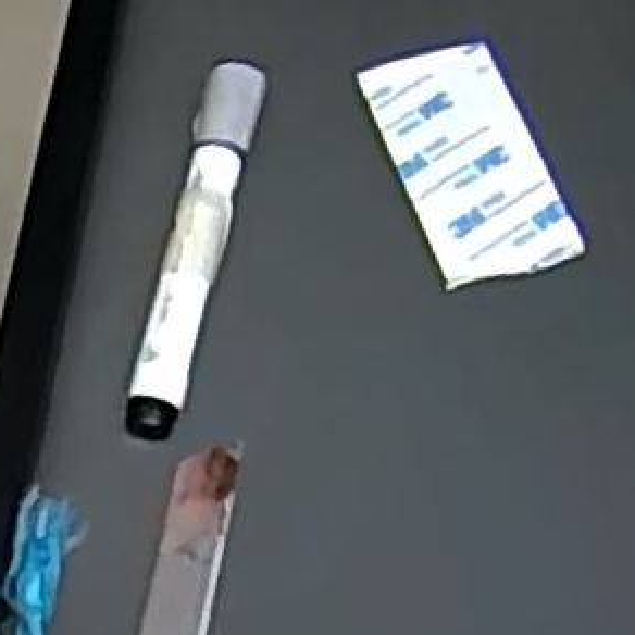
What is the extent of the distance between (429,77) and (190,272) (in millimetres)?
119

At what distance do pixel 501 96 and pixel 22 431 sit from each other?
8.01 inches

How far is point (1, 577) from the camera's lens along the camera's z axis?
433 mm

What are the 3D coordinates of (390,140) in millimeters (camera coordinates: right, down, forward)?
(25, -61, 535)

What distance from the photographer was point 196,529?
1.526 feet

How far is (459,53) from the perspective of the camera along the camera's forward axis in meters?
0.55

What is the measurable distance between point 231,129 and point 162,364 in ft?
0.28

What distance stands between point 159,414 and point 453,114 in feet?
0.50

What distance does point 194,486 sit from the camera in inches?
18.37

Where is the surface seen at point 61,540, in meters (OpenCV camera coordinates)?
(-0.073, 0.064, 0.457)

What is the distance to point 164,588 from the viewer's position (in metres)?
0.45

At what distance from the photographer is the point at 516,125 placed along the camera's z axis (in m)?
0.54

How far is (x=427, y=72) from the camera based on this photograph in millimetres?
543

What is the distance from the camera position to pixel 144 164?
0.68 meters

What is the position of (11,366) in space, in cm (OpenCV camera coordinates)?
(-9.1, 1.4, 47.2)

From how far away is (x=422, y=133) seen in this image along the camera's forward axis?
1.747ft
